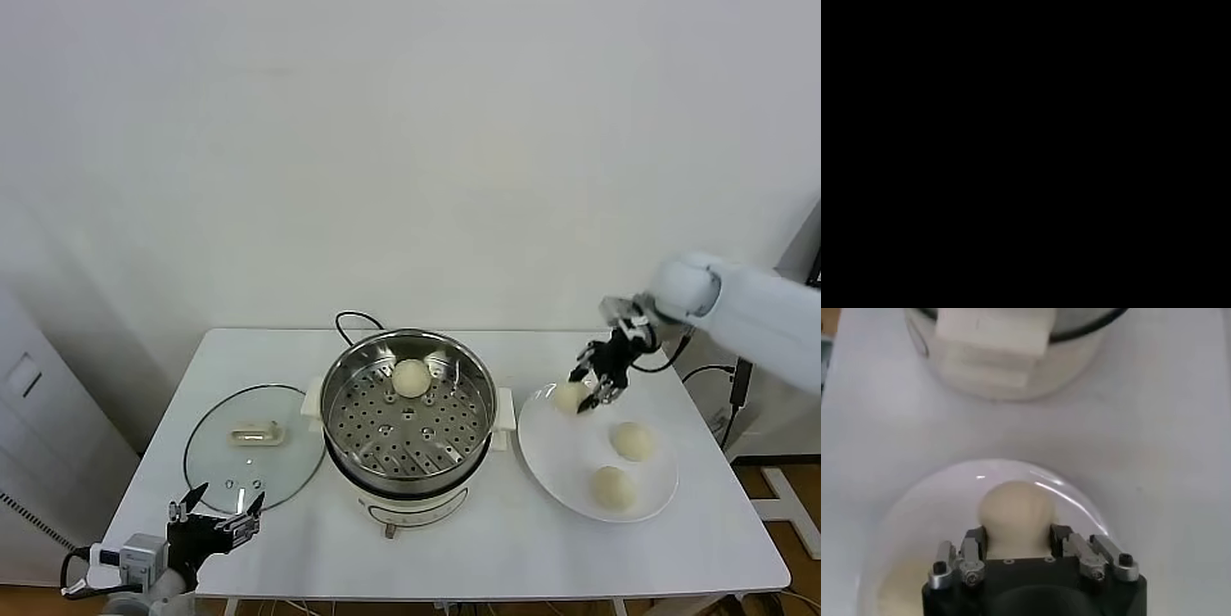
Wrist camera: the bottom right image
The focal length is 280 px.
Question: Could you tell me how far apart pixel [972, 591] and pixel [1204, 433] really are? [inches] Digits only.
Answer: 17.2

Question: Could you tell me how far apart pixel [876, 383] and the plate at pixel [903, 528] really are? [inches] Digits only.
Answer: 8.0

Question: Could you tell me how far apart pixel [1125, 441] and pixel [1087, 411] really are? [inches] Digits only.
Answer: 2.8

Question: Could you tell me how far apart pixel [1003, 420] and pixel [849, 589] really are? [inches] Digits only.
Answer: 11.3

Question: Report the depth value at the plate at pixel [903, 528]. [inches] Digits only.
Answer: 12.9

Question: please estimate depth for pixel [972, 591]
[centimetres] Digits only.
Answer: 13.7

